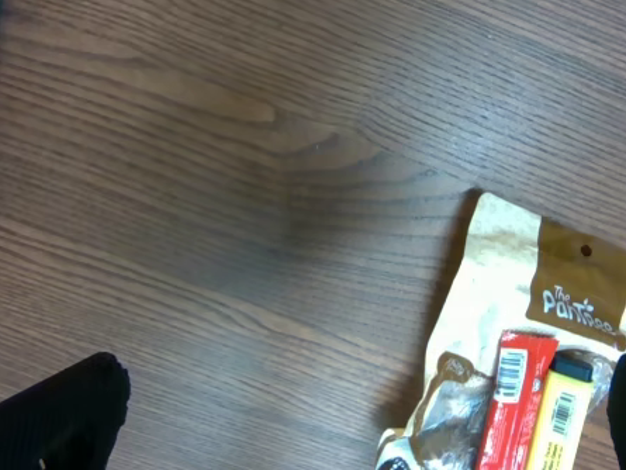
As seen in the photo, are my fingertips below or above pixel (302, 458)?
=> Above.
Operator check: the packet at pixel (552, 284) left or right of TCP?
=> Right.
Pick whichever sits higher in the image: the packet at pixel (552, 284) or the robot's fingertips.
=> The packet at pixel (552, 284).
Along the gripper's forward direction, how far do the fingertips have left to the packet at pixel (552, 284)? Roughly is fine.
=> About 6in.
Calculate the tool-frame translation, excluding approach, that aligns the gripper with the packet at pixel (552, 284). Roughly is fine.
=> Right by 4in and down by 3in.
